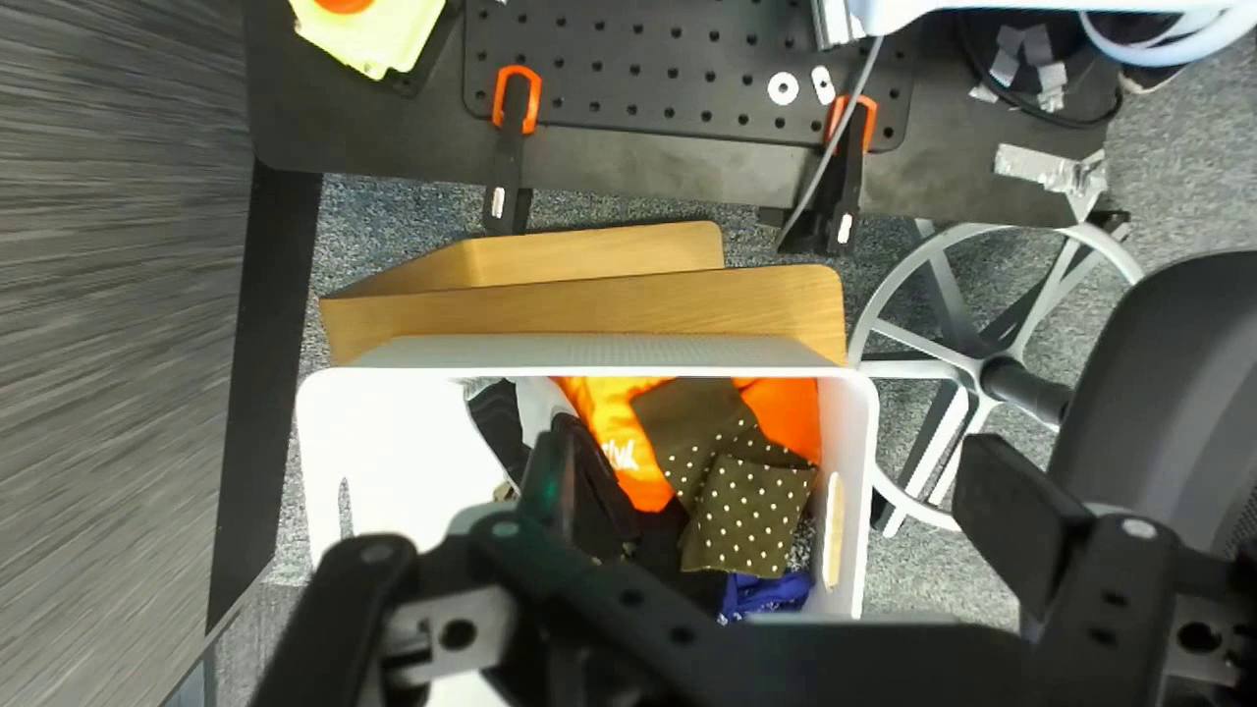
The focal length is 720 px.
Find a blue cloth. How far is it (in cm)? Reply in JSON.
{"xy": [772, 594], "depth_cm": 60.7}
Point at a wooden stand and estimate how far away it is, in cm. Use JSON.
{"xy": [590, 302], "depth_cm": 62.1}
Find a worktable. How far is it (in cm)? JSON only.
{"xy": [372, 137], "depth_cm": 50.9}
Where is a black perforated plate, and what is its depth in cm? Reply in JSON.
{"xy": [653, 91], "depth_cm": 50.2}
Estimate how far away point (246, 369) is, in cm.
110.3
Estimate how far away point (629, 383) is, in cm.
58.3
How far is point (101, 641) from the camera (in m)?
0.84
